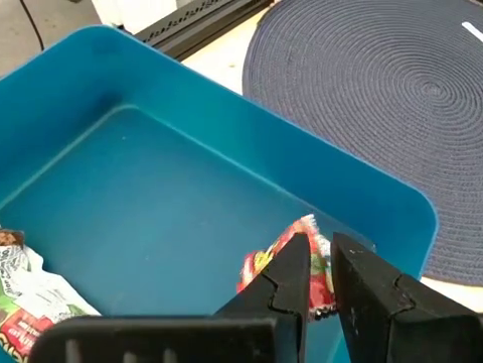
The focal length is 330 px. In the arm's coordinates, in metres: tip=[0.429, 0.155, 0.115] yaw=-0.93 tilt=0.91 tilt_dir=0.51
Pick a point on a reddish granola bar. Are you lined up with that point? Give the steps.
Reddish granola bar: pixel (319, 286)
Where the gripper would land if lowered vertically: (273, 310)
Offset right in the picture ≈ -0.002 m
Offset up in the picture ≈ -0.016 m (as if seen from straight overhead; perspective puts the point's pixel above the landing spot)
Picture right, in the arm's axes = (cos(yaw), sin(yaw)) = (cos(-0.93), sin(-0.93)) = (0.598, -0.802)
Picture up, in the arm's axes = (-sin(yaw), cos(yaw)) = (0.802, 0.598)
Move = offset right * picture right + offset up * picture up = -0.002 * (0.598, -0.802) + (-0.016) * (0.802, 0.598) = (-0.014, -0.008) m
Goal = tip + move = (0.429, 0.155) + (-0.014, -0.008) = (0.415, 0.147) m
Length of the move = sqrt((-0.014)^2 + (-0.008)^2) = 0.016 m
Lined up (within 0.02 m)? 0.016 < 0.02, so yes
